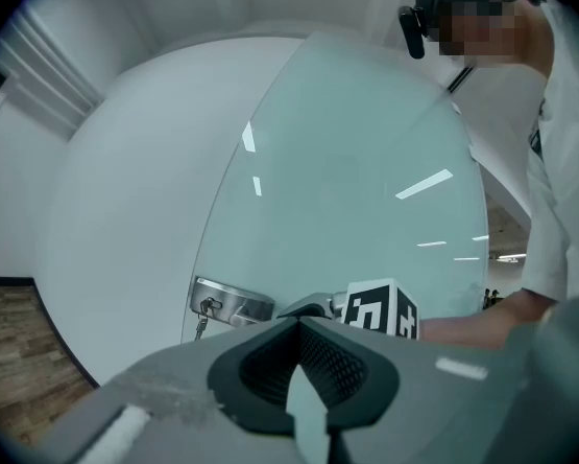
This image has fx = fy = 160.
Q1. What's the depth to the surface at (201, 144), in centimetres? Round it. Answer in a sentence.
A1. Seen from the camera, the surface at (201, 144) lies at a depth of 33 centimetres.

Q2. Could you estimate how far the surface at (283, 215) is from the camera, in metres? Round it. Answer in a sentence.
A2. Seen from the camera, the surface at (283, 215) lies at a depth of 0.33 metres.

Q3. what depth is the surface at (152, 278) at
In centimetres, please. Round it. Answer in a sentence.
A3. The surface at (152, 278) is at a depth of 28 centimetres.

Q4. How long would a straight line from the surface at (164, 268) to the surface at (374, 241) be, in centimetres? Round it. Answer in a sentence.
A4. Measured point to point, the surface at (164, 268) and the surface at (374, 241) are 49 centimetres apart.

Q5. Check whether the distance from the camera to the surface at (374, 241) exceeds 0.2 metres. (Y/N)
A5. Y

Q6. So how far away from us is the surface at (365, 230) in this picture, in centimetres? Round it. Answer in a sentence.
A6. The camera sees the surface at (365, 230) at a depth of 36 centimetres.

